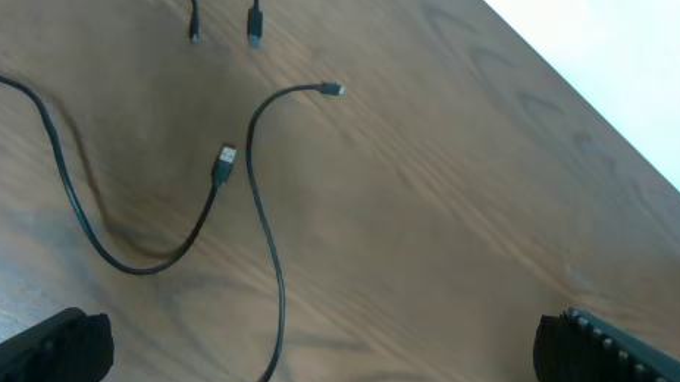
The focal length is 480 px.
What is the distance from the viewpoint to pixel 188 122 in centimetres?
42.3

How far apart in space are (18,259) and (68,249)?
32 mm

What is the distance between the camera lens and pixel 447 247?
0.562 m

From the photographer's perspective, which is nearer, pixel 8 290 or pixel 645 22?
pixel 8 290

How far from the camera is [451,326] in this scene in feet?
1.779

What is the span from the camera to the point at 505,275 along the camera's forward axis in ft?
1.990

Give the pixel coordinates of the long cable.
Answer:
(268, 234)

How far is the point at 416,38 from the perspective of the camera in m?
0.606

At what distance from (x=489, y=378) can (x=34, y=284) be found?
18.55 inches

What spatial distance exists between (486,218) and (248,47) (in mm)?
357

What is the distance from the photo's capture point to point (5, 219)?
13.21 inches

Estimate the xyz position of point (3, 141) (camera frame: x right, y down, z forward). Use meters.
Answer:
(-0.250, -0.037, 0.343)

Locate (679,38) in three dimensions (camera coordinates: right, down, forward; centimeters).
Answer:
(47.0, -21.1, 65.9)

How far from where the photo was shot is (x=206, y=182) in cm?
42.1

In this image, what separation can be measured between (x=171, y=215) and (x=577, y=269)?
568 mm

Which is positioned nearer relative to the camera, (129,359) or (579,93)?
(129,359)

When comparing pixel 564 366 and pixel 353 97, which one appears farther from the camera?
pixel 353 97

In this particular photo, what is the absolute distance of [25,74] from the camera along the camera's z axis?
0.358 m
